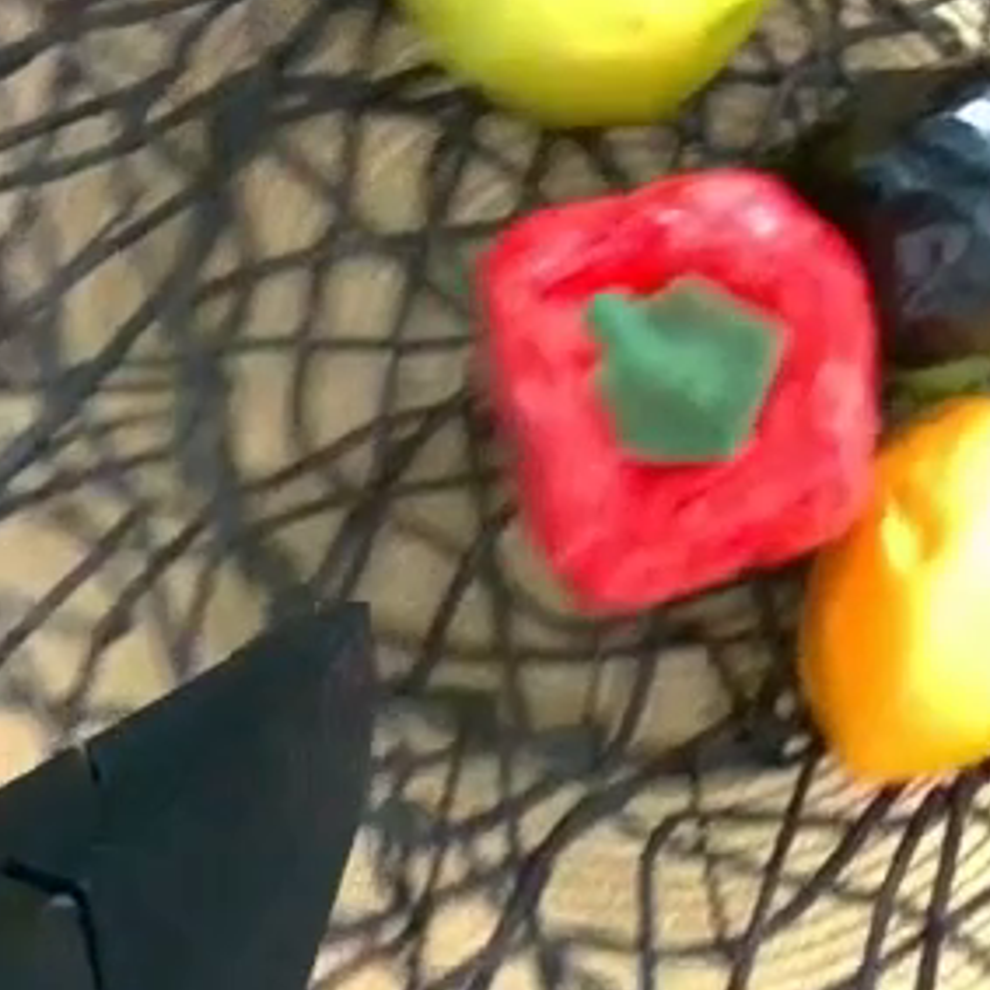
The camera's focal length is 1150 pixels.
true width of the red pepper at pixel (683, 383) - 5.6 centimeters.
